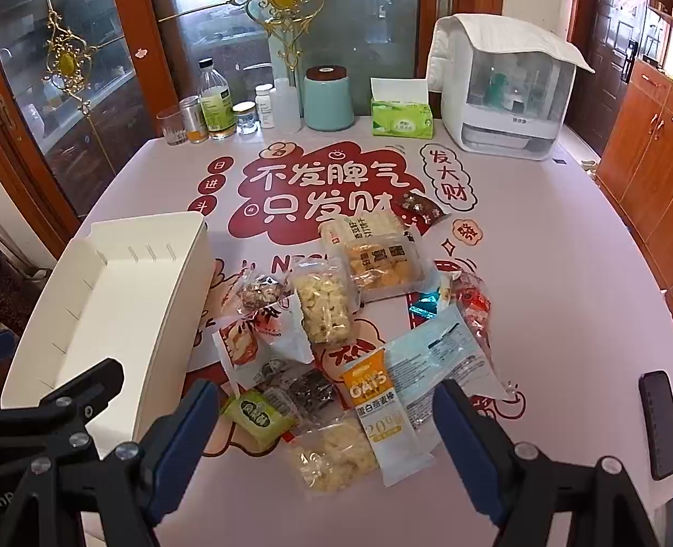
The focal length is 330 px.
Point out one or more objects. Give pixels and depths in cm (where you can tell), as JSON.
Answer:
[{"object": "small green packet", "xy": [257, 417], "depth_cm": 30.2}, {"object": "white appliance", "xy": [508, 95], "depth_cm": 51.8}, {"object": "mint-green canister", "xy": [328, 98], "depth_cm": 62.2}, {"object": "black phone", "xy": [660, 422]}, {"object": "green tissue box", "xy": [401, 118], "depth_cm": 62.5}]

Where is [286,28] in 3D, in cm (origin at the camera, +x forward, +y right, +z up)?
(58.7, -10.6, 55.1)

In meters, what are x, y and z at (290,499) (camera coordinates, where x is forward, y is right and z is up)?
(0.263, -0.044, -0.217)

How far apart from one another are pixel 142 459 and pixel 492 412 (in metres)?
0.344

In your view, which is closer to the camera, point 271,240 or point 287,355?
point 287,355

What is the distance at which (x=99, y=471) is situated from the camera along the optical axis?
0.190ft

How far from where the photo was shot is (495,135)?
1.917 ft

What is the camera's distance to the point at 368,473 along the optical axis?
27.8 centimetres

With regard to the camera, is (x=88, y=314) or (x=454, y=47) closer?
(x=88, y=314)

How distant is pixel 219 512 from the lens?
0.251 meters

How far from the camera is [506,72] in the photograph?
485 mm

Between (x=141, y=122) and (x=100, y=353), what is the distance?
0.722 m

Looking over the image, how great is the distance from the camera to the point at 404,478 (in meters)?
0.273

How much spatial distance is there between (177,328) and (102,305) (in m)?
0.207

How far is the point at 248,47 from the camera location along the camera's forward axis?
0.621 metres

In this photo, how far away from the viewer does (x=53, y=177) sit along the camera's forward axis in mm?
845

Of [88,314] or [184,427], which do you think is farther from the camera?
[88,314]

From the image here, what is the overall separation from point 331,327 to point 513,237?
1.088ft
